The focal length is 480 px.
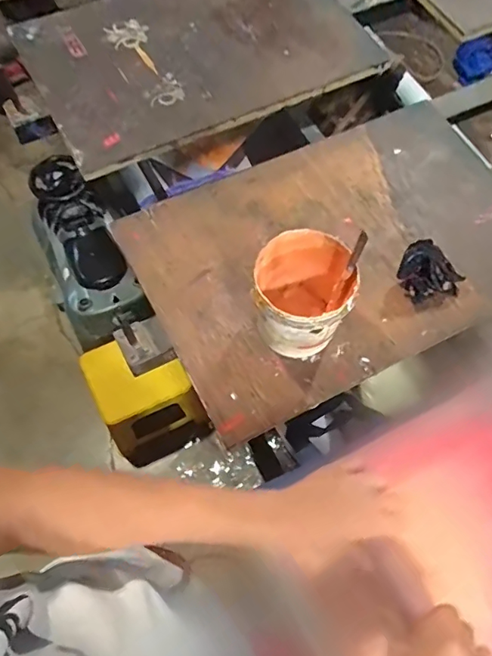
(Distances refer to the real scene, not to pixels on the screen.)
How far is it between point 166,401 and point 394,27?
6.630 feet

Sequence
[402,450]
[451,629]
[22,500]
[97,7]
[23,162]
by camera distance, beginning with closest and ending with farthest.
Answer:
1. [22,500]
2. [451,629]
3. [402,450]
4. [97,7]
5. [23,162]

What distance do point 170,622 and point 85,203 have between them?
146.7 cm

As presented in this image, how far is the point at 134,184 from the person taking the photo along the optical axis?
5.571 ft

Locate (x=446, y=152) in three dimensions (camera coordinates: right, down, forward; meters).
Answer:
(0.342, -0.296, 0.853)

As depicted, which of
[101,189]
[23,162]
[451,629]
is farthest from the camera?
[23,162]

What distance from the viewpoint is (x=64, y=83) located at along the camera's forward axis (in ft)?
3.058

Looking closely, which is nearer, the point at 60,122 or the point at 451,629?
the point at 451,629

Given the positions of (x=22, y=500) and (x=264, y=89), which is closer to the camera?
(x=22, y=500)

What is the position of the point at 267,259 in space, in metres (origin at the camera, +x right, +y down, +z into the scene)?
(0.028, -0.083, 0.617)

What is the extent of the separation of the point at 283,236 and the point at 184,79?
1.674ft

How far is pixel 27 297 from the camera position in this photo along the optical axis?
1838 millimetres

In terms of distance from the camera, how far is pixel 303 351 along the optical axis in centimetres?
65.0

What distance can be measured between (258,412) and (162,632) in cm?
29.1

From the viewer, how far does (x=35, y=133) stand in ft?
3.084

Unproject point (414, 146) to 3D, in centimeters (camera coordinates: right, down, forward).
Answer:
(28.9, -30.7, 85.9)

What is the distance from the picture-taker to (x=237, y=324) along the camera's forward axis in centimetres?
69.3

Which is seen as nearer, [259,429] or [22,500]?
[22,500]

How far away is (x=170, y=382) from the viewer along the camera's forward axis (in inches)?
51.57

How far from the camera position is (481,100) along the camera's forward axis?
105.5cm

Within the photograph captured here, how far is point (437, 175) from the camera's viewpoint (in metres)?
0.829

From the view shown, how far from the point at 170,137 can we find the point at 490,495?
751 millimetres

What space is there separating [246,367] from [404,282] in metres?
0.271
